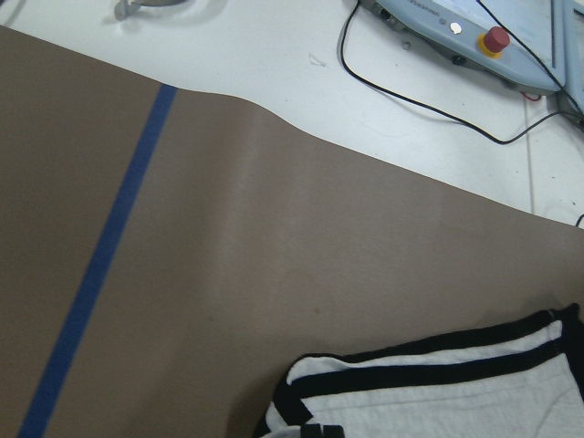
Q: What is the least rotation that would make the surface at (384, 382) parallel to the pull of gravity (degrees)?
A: 81
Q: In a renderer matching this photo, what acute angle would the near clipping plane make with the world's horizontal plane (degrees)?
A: 29
